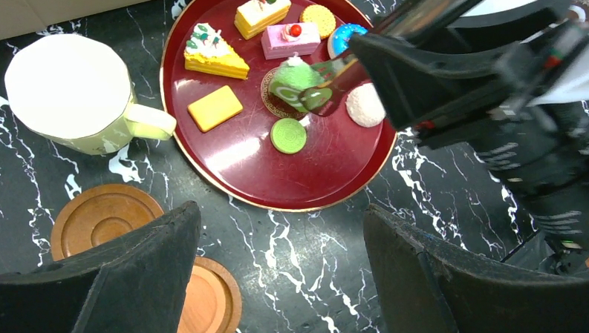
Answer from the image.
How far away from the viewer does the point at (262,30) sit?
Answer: About 40.4 centimetres.
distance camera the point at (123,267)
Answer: About 7.8 centimetres.
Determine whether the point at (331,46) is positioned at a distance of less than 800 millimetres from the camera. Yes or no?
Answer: Yes.
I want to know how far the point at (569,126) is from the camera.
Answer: About 18.5 centimetres.
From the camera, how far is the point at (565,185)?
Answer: About 19.4 centimetres.
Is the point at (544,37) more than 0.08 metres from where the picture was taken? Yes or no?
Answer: Yes.
